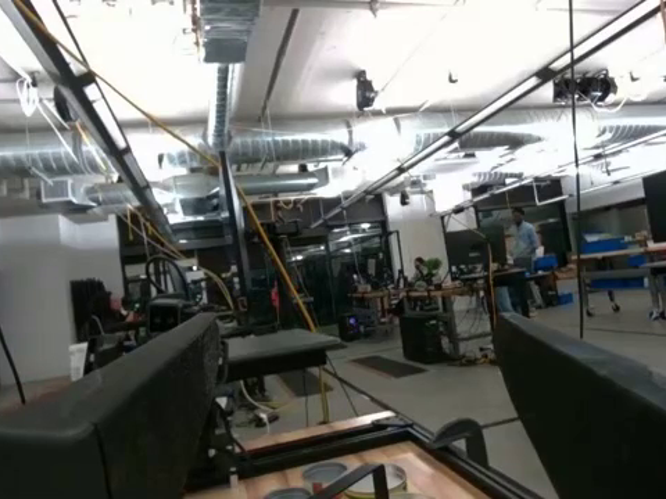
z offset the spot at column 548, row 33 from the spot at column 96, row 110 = 0.63 metres
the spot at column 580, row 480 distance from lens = 0.08 metres
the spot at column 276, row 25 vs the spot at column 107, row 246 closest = the spot at column 276, row 25
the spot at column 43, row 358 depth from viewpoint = 4.93 metres
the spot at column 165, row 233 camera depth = 4.98 metres
